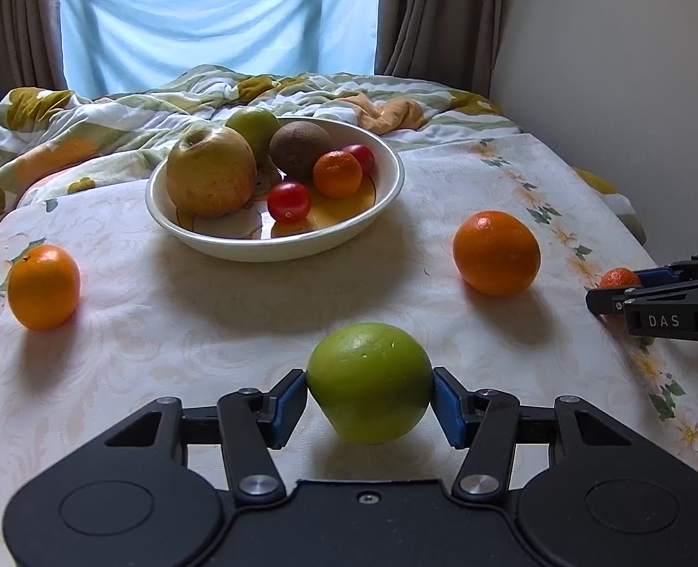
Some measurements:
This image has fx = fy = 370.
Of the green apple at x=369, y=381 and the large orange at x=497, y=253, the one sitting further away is the large orange.
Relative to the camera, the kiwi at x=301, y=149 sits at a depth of 11 inches.
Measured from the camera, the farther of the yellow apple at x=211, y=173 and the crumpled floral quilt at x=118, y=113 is the crumpled floral quilt.
